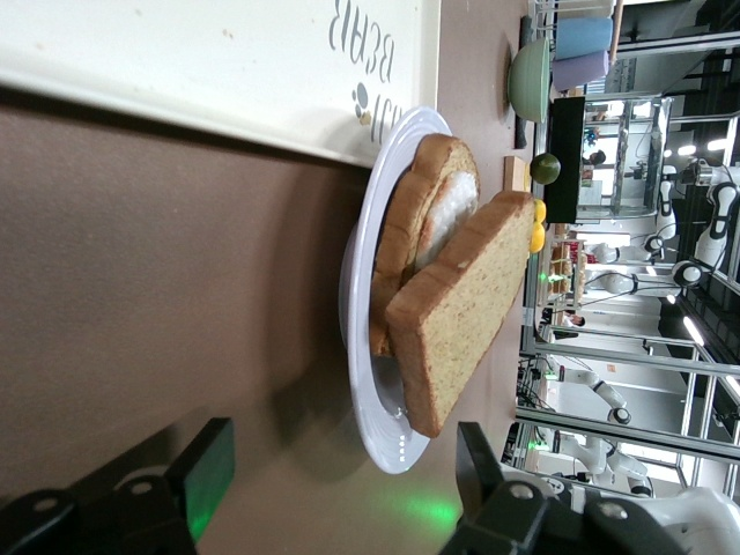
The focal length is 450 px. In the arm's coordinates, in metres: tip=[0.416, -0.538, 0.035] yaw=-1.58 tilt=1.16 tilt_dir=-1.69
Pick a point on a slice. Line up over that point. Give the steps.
Slice: at (445, 317)
Going straight down, the gripper lands at: (248, 429)
Gap right in the image ≈ 0.084 m
Gap up in the image ≈ 0.031 m
Image right, in the arm's axes = (cos(yaw), sin(yaw)) = (cos(-1.58), sin(-1.58)) = (-0.009, -1.000)
Image up, in the arm's axes = (-sin(yaw), cos(yaw)) = (1.000, -0.009)
Move = gap right * image right + gap up * image up = 0.084 * (-0.009, -1.000) + 0.031 * (1.000, -0.009) = (0.030, -0.084) m
Goal = tip + move = (0.416, -0.538) + (0.030, -0.084) = (0.446, -0.622) m
Distance to move = sqrt(0.030^2 + (-0.084)^2) = 0.089 m
Lined up already (within 0.02 m)? 0.089 >= 0.02, so no
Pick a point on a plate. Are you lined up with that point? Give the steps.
Plate: at (394, 445)
Going straight down, the gripper lands at: (248, 429)
Gap right in the image ≈ 0.083 m
Gap up in the image ≈ -0.047 m
Image right, in the arm's axes = (cos(yaw), sin(yaw)) = (cos(-1.58), sin(-1.58)) = (-0.009, -1.000)
Image up, in the arm's axes = (-sin(yaw), cos(yaw)) = (1.000, -0.009)
Move = gap right * image right + gap up * image up = 0.083 * (-0.009, -1.000) + (-0.047) * (1.000, -0.009) = (-0.048, -0.083) m
Goal = tip + move = (0.416, -0.538) + (-0.048, -0.083) = (0.368, -0.621) m
Distance to move = sqrt((-0.048)^2 + (-0.083)^2) = 0.096 m
Lined up (within 0.02 m)? 0.096 >= 0.02, so no
